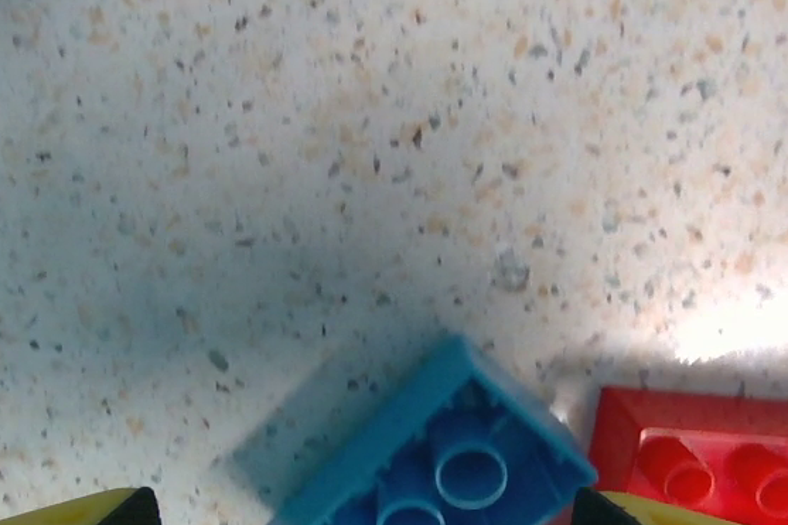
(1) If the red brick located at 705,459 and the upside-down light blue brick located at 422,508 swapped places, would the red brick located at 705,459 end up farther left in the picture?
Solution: yes
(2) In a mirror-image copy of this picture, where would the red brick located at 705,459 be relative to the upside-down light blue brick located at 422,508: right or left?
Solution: left
